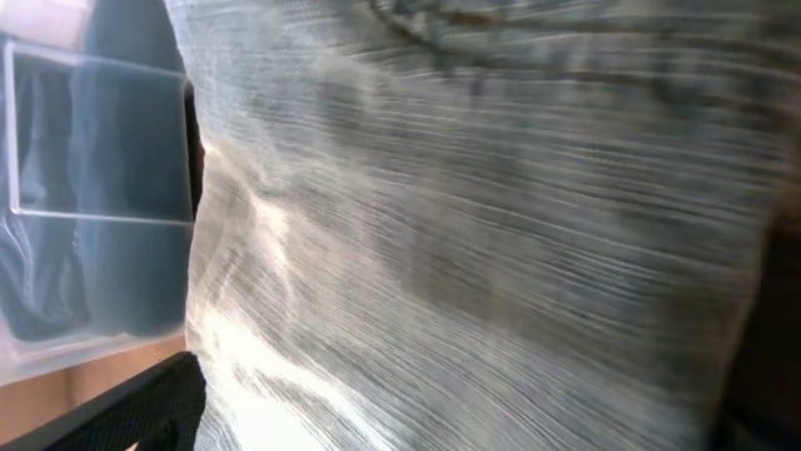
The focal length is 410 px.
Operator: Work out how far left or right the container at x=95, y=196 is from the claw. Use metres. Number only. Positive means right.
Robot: -0.173
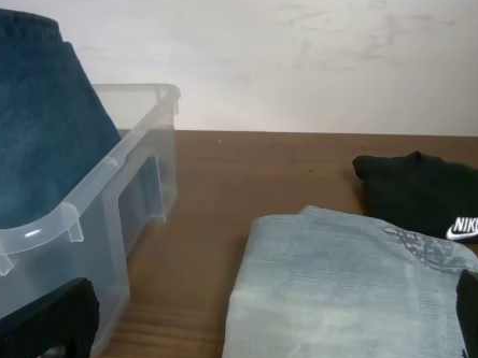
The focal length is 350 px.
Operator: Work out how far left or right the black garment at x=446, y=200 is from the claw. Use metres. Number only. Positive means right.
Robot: +0.201
